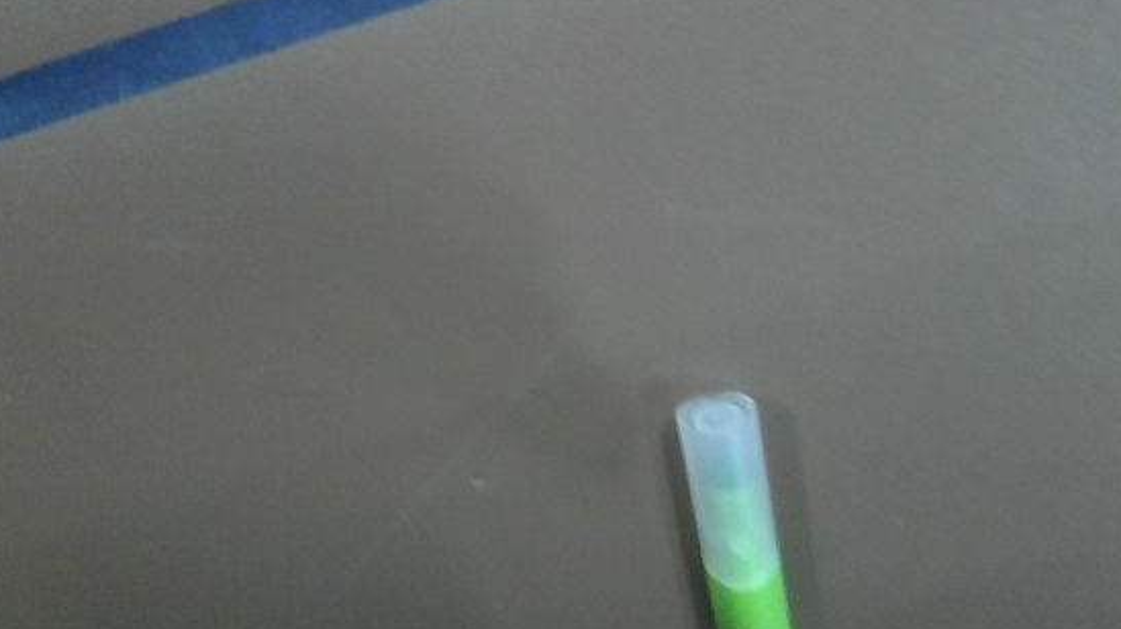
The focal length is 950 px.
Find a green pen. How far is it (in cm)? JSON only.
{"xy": [717, 427], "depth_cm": 18.7}
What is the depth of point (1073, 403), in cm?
19.5
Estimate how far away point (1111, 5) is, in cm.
17.1
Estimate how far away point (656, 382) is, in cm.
18.8
